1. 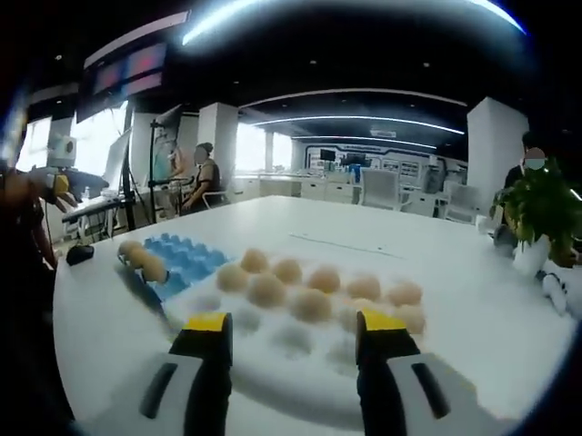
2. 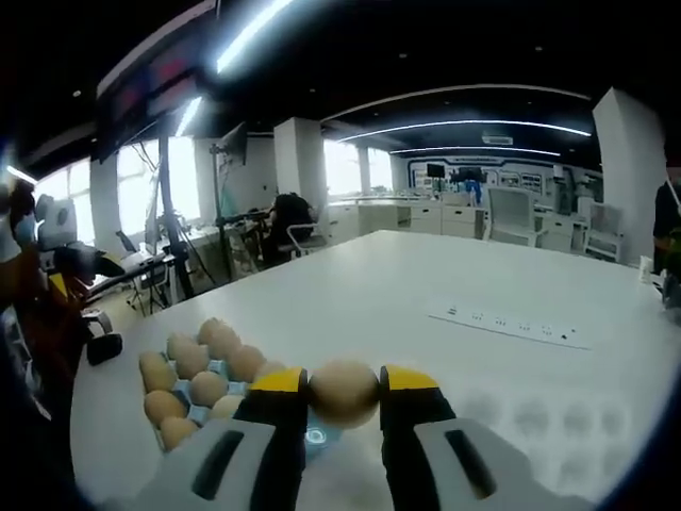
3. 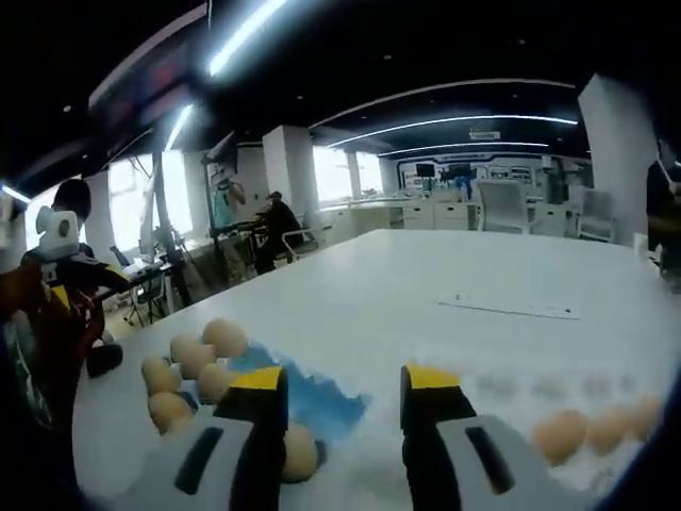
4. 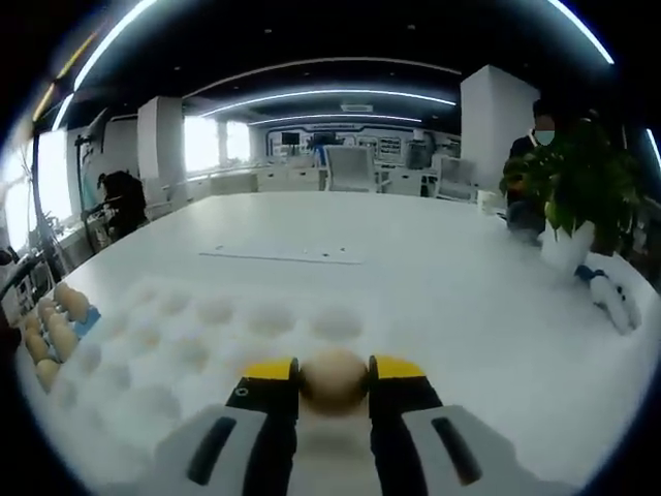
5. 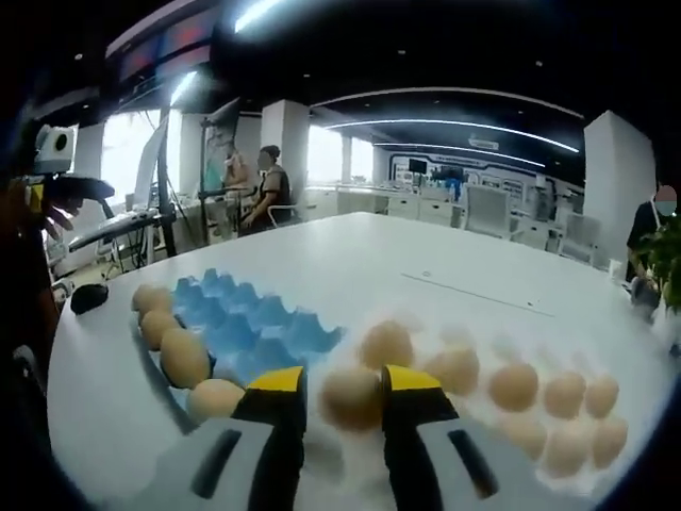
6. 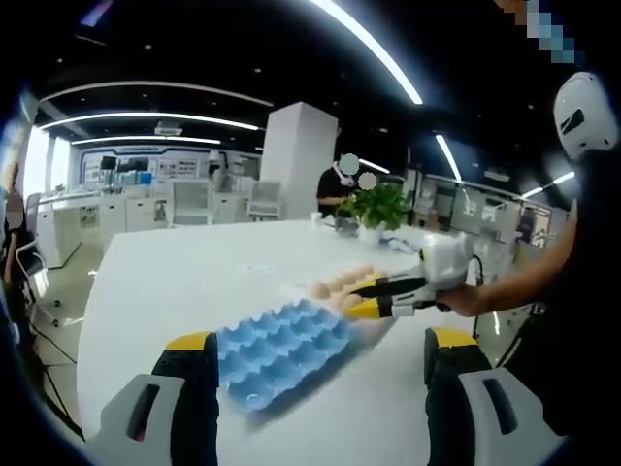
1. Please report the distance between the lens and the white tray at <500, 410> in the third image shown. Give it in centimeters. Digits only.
10.3
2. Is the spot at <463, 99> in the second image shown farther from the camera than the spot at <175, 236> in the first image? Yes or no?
Yes
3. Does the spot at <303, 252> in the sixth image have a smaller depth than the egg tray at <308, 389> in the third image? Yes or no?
No
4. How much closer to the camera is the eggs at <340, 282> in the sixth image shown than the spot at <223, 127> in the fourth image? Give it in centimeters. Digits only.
406.1
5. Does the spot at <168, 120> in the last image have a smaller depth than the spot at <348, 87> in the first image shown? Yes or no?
No
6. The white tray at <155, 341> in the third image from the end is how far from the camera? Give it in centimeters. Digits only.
12.4
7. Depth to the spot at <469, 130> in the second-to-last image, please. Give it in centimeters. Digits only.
426.7
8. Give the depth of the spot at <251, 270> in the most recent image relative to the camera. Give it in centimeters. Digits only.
56.9
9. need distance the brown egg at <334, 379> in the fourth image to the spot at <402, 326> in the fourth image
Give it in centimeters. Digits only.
12.1
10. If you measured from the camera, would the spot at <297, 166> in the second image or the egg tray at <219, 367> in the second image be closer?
egg tray at <219, 367> in the second image
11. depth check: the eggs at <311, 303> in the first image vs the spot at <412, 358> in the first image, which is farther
eggs at <311, 303> in the first image
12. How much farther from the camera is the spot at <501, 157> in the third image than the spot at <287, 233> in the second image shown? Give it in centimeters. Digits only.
318.9
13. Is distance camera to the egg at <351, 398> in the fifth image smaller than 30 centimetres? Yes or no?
Yes
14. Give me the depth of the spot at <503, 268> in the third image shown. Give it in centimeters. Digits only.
39.7
